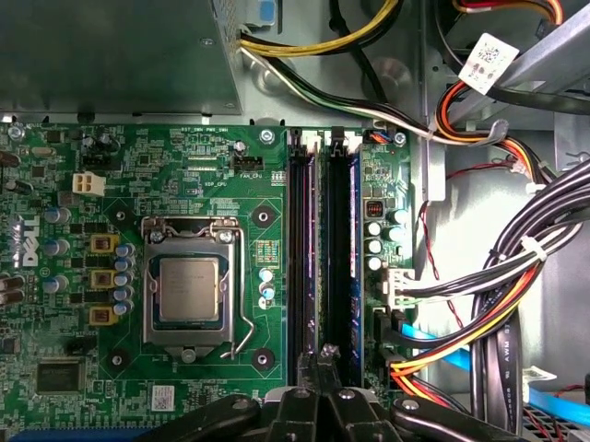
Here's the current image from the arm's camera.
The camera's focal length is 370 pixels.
how wide would u say the CPU socket @ 194,276 is
=> 1.9 inches
